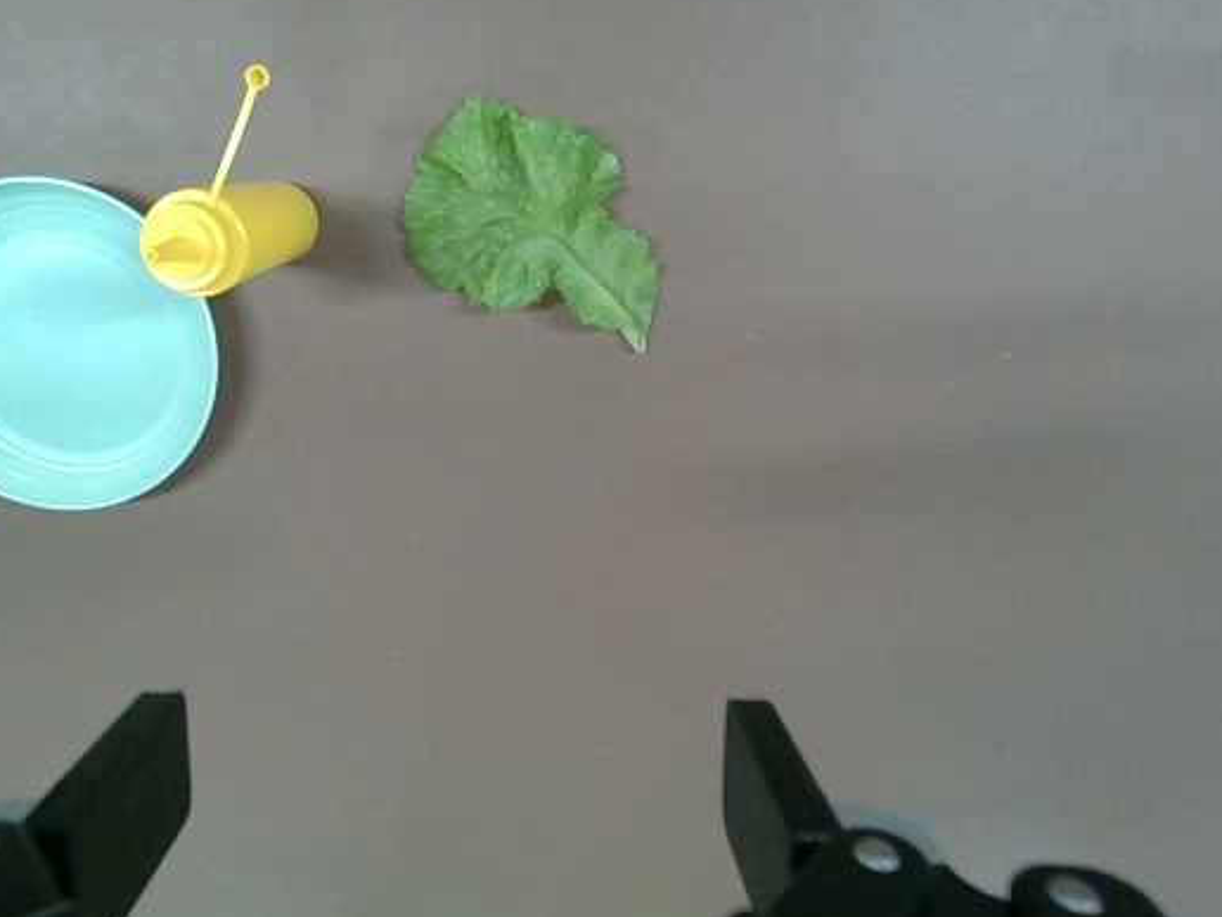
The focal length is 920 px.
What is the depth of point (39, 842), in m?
0.11
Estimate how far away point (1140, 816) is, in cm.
62.2
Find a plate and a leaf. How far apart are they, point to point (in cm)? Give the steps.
Plate: at (53, 370), depth: about 55.6 cm
Leaf: at (510, 226), depth: about 52.8 cm
Offset in the image plane: about 29.1 cm
Depth offset = 55.6 - 52.8 = 2.8 cm
Straight-line distance = sqrt(offset in the image plane^2 + depth offset^2) = sqrt(29.1^2 + 2.8^2) = 29.2 cm
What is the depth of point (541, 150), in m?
0.51
